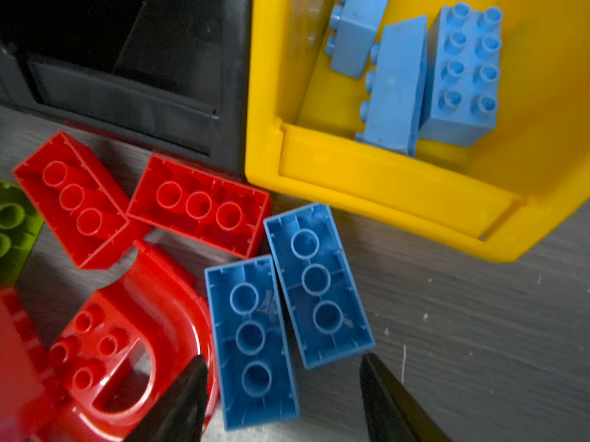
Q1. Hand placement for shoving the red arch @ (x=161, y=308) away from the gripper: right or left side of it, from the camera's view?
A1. right

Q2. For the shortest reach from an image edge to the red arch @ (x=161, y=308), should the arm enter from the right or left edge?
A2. left

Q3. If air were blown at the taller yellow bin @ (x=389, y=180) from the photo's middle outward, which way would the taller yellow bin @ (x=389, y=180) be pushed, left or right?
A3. right

